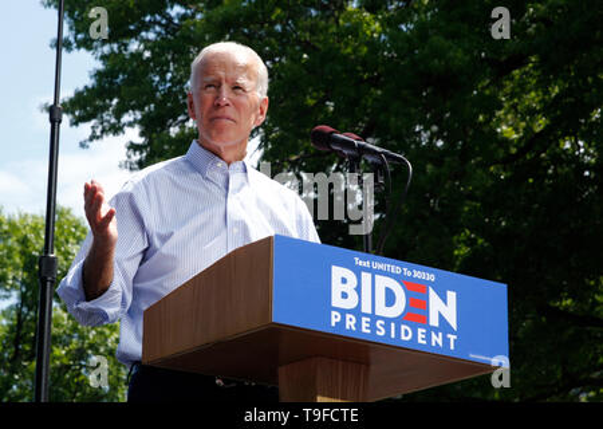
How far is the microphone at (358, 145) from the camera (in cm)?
674.6
